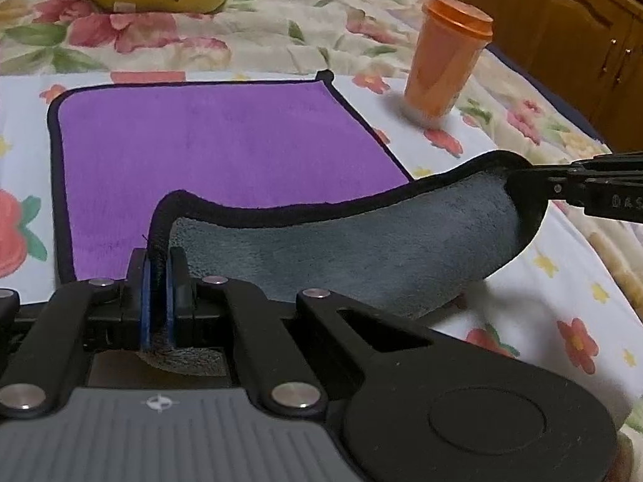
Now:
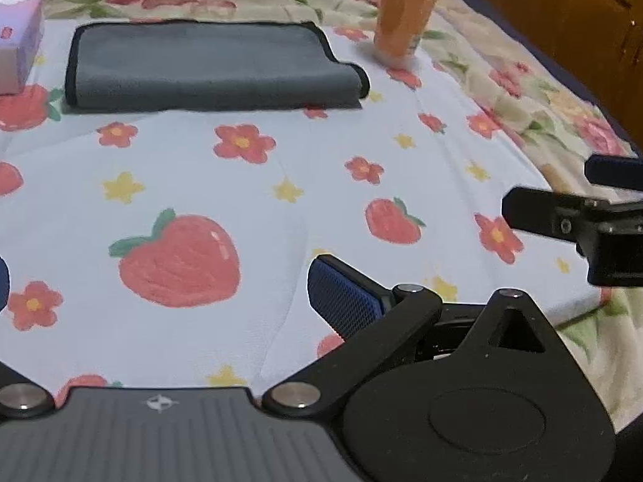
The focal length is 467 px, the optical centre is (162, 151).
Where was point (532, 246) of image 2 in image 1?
[602, 343]
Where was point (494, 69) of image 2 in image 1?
[509, 111]
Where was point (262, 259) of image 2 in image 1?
hidden
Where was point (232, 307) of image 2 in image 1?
out of view
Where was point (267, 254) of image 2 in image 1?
hidden
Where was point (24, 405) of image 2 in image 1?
on the gripper
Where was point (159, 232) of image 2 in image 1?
hidden
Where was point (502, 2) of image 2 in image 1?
hidden
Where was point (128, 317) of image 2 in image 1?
out of view
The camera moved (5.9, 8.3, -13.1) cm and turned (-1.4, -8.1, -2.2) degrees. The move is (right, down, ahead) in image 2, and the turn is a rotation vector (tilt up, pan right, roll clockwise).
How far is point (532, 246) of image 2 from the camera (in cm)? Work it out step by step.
Match in image 1: (602, 343)
Lens distortion: too large to triangulate
Estimated depth ~ 29.9 cm
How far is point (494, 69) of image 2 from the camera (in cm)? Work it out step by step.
Match in image 1: (509, 111)
Lens distortion: too large to triangulate
Estimated depth ~ 61.2 cm
